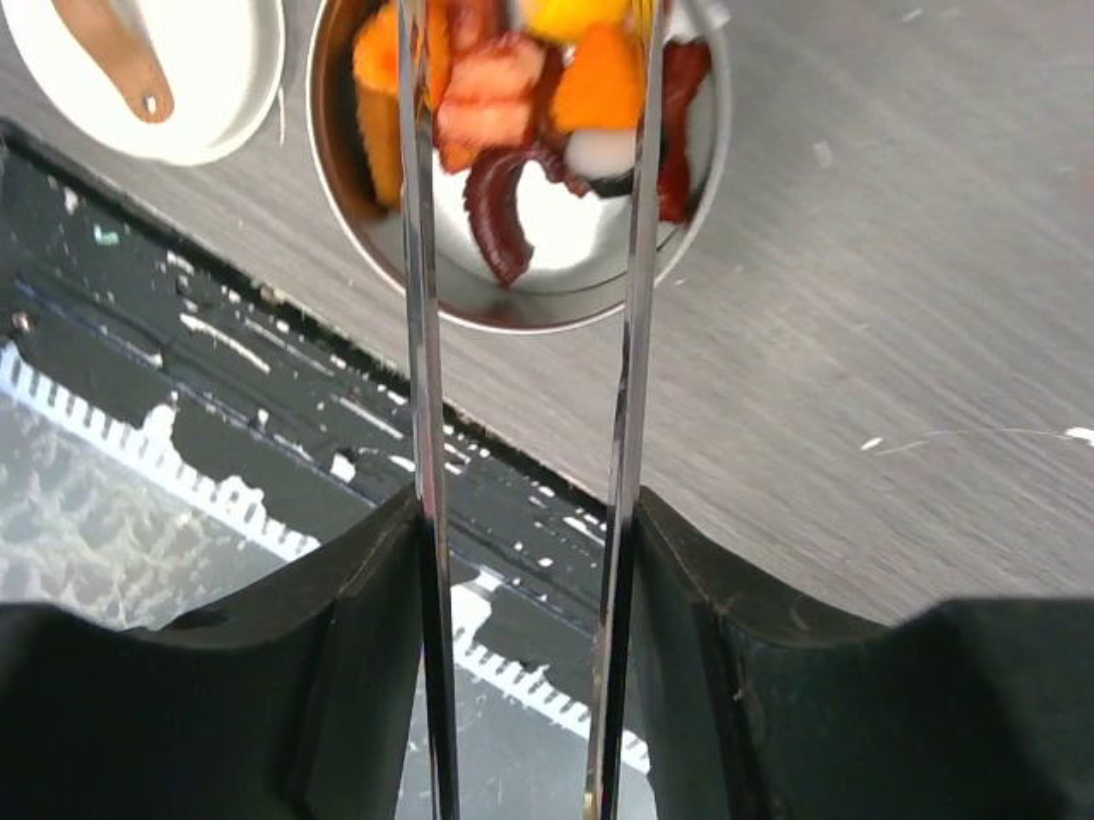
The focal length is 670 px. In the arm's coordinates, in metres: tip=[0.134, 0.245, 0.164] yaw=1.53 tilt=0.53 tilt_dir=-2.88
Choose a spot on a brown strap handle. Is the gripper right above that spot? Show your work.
Brown strap handle: at (120, 52)
Where the gripper would land: (596, 330)
Offset right in the picture ≈ -0.175 m
Offset up in the picture ≈ 0.109 m
Picture right, in the arm's axes = (cos(yaw), sin(yaw)) = (cos(1.53), sin(1.53)) = (0.041, 0.999)
Picture up, in the arm's axes = (-sin(yaw), cos(yaw)) = (-0.999, 0.041)
Move = offset right × picture right + offset up × picture up = -0.175 × (0.041, 0.999) + 0.109 × (-0.999, 0.041) = (-0.116, -0.170) m
Goal = tip + move = (0.134, 0.245) + (-0.116, -0.170) = (0.018, 0.075) m
Distance to move = √((-0.116)² + (-0.170)²) = 0.206 m
Lined up (within 0.02 m)? 0.206 ≥ 0.02, so no
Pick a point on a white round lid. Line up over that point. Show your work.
White round lid: at (217, 50)
Where the gripper would land: (596, 330)
Offset right in the picture ≈ -0.143 m
Offset up in the picture ≈ 0.110 m
Picture right, in the arm's axes = (cos(yaw), sin(yaw)) = (cos(1.53), sin(1.53)) = (0.041, 0.999)
Picture up, in the arm's axes = (-sin(yaw), cos(yaw)) = (-0.999, 0.041)
Move = offset right × picture right + offset up × picture up = -0.143 × (0.041, 0.999) + 0.110 × (-0.999, 0.041) = (-0.116, -0.138) m
Goal = tip + move = (0.134, 0.245) + (-0.116, -0.138) = (0.018, 0.107) m
Distance to move = √((-0.116)² + (-0.138)²) = 0.180 m
Lined up already (within 0.02 m)? 0.180 ≥ 0.02, so no
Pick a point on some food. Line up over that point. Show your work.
Food: at (510, 106)
Where the gripper would land: (596, 330)
Offset right in the picture ≈ -0.026 m
Offset up in the picture ≈ 0.087 m
Picture right, in the arm's axes = (cos(yaw), sin(yaw)) = (cos(1.53), sin(1.53)) = (0.041, 0.999)
Picture up, in the arm's axes = (-sin(yaw), cos(yaw)) = (-0.999, 0.041)
Move = offset right × picture right + offset up × picture up = -0.026 × (0.041, 0.999) + 0.087 × (-0.999, 0.041) = (-0.088, -0.022) m
Goal = tip + move = (0.134, 0.245) + (-0.088, -0.022) = (0.046, 0.223) m
Distance to move = √((-0.088)² + (-0.022)²) = 0.091 m
Lined up already (within 0.02 m)? 0.091 ≥ 0.02, so no
